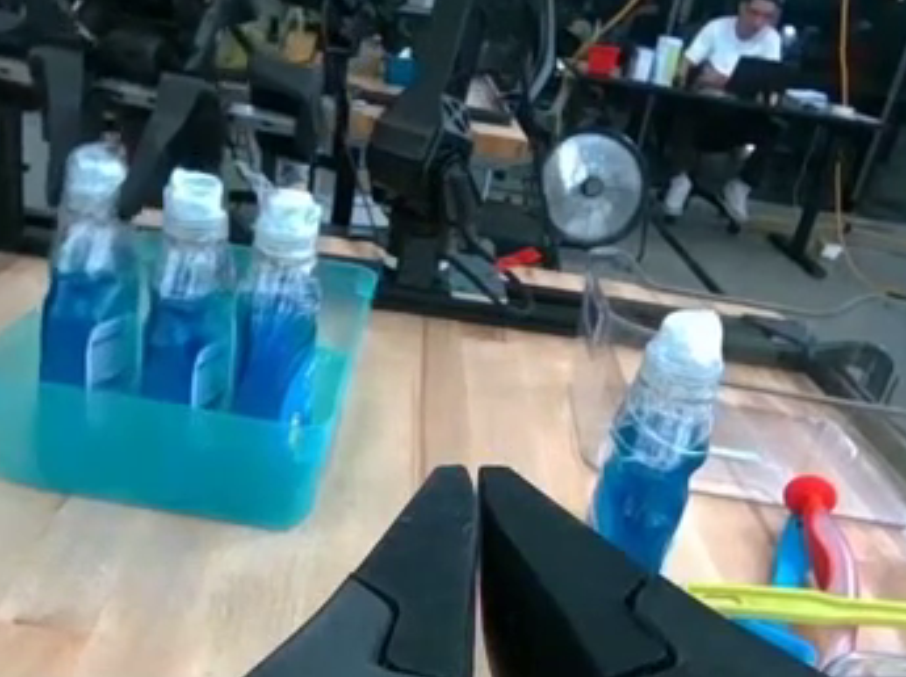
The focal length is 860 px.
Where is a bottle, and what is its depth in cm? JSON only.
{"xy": [663, 423], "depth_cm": 33.3}
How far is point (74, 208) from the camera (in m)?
0.393
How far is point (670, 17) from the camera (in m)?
3.922
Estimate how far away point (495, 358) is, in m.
0.691
